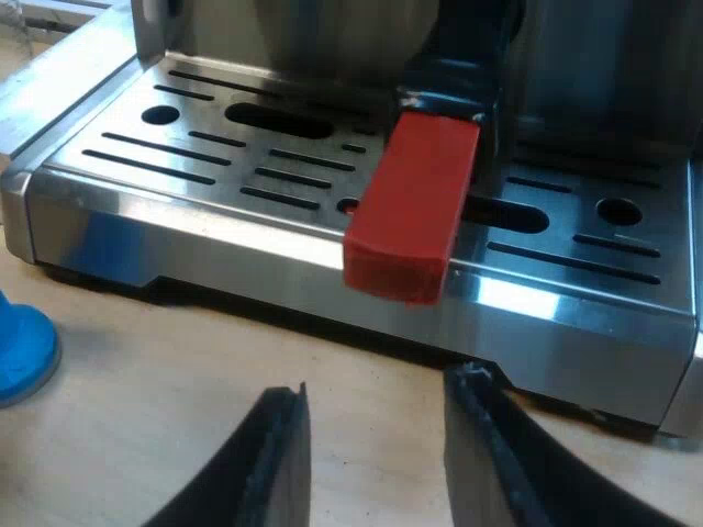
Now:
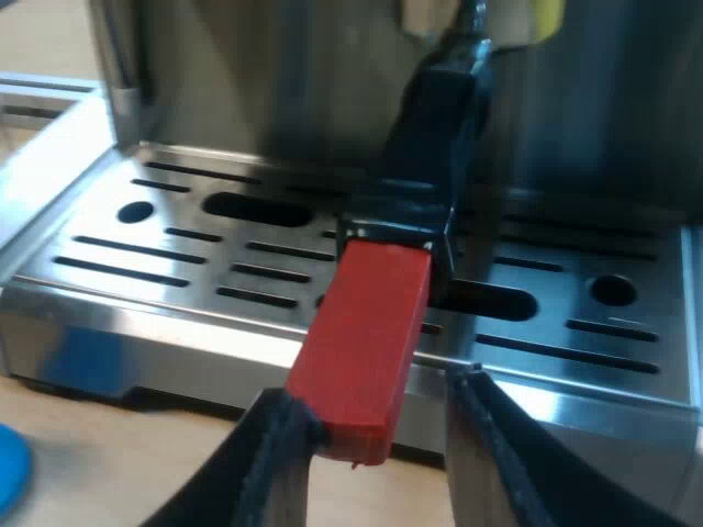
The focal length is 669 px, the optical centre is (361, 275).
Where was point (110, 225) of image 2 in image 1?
[136, 125]
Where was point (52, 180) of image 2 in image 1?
[76, 82]
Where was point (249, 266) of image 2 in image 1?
[273, 170]
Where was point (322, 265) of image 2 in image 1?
[343, 174]
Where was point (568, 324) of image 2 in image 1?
[576, 238]
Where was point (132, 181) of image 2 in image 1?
[156, 87]
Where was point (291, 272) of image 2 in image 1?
[313, 179]
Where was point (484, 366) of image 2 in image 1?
[497, 269]
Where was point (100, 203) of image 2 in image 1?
[126, 104]
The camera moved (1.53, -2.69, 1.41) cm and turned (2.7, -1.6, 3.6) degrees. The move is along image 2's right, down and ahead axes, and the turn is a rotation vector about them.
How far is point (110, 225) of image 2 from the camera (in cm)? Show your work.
In image 1: (136, 125)
Lens distortion: small
Corrected for the turn = (136, 125) rotated by (-2.7, 1.6, -3.6) degrees = (151, 172)
Shift in y = 172 - 225 = -53 px
Pixels from centre = 172 - 275 = -103 px
Depth = (focal length * move down - pixels from centre * move ahead) / shift = (669 * (-2.69) - (-103) * 1.41) / (-53) = (-1799.61 - (-145.23)) / (-53) = -1654.38 / (-53) = 31.2 cm
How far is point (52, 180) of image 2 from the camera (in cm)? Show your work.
In image 1: (76, 82)
Lens distortion: small
Corrected for the turn = (76, 82) rotated by (-2.7, 1.6, -3.6) degrees = (91, 135)
Shift in y = 135 - 180 = -45 px
Pixels from centre = 135 - 275 = -140 px
Depth = (focal length * move down - pixels from centre * move ahead) / shift = (669 * (-2.69) - (-140) * 1.41) / (-45) = (-1799.61 - (-197.4)) / (-45) = -1602.21 / (-45) = 35.6 cm
